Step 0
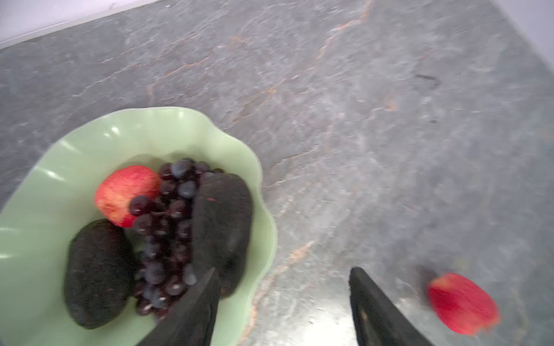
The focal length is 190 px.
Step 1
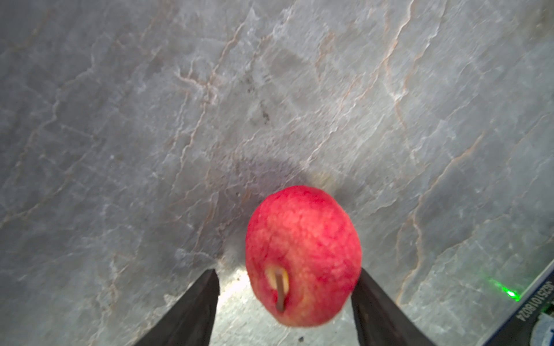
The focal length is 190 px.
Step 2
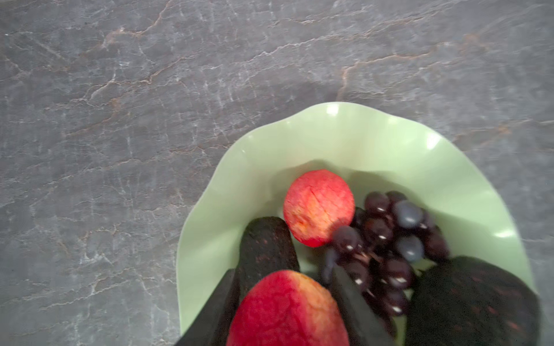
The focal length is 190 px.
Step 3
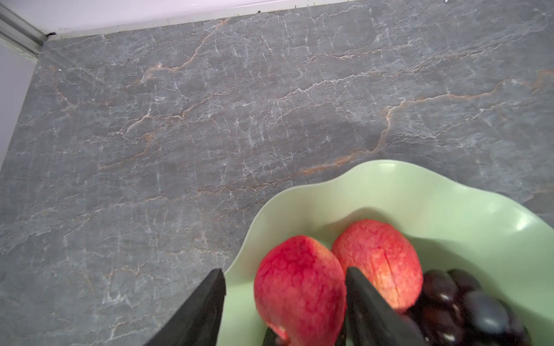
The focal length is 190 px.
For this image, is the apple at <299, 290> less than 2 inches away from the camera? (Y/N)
N
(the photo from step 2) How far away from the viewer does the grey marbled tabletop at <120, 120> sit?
8.9 inches
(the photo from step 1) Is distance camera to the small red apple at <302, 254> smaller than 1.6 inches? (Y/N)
N
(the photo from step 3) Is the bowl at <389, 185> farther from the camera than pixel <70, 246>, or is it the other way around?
Pixel <70, 246>
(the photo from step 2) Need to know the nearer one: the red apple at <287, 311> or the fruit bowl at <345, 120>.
The red apple
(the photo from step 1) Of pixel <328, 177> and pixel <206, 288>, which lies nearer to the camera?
Pixel <206, 288>
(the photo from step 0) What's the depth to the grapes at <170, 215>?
6.7 inches
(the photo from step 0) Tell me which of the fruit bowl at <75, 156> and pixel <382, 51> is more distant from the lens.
Pixel <382, 51>
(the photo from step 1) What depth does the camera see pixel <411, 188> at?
5.2 inches
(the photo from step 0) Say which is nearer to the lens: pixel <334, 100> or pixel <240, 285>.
Pixel <240, 285>
